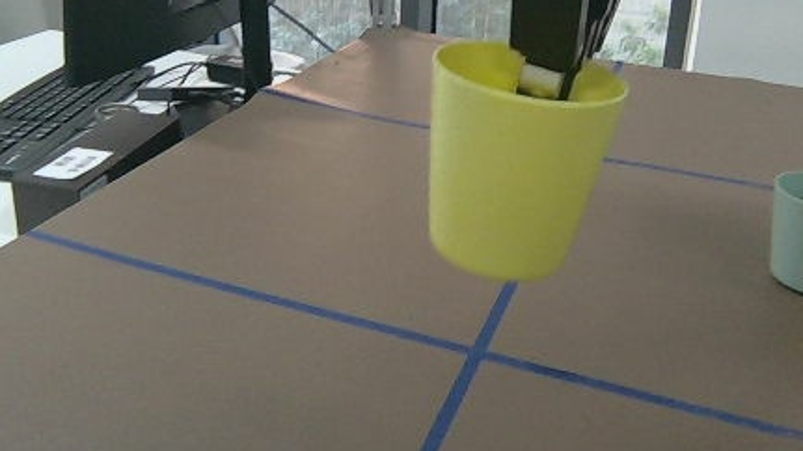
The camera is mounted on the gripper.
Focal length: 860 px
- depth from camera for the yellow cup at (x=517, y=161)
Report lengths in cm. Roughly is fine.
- I'd say 35 cm.
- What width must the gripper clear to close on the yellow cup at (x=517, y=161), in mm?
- Maybe 70 mm.
